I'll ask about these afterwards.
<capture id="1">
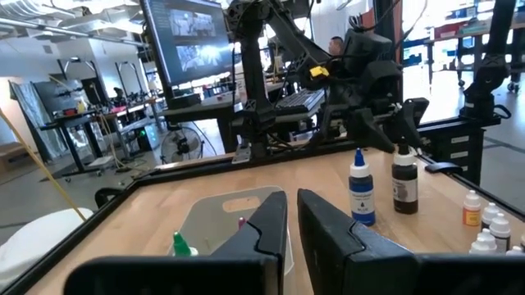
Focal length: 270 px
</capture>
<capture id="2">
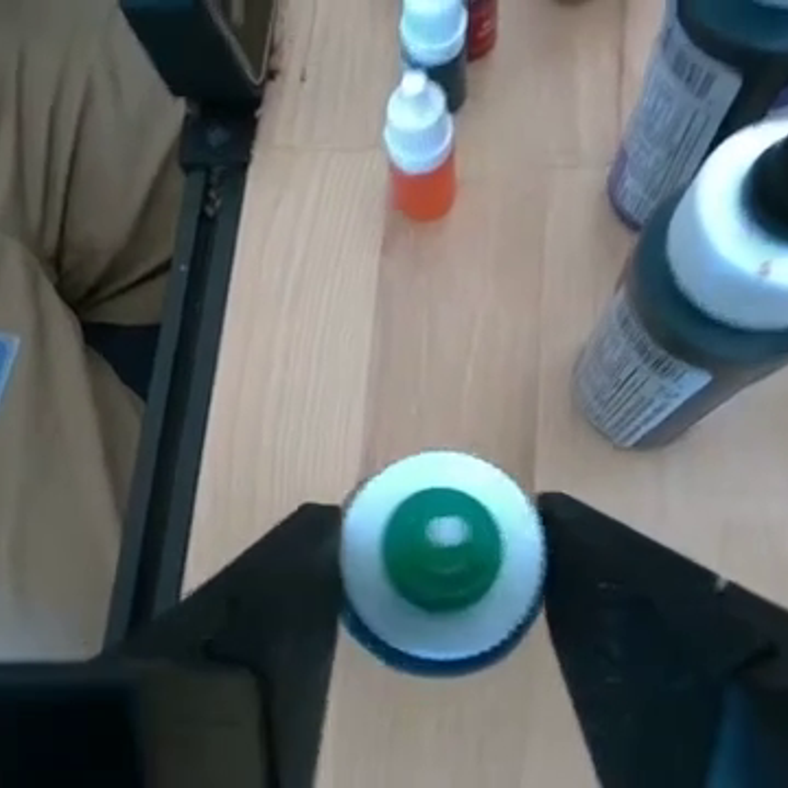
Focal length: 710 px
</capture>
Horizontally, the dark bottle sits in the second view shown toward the right.
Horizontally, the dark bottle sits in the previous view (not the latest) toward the right.
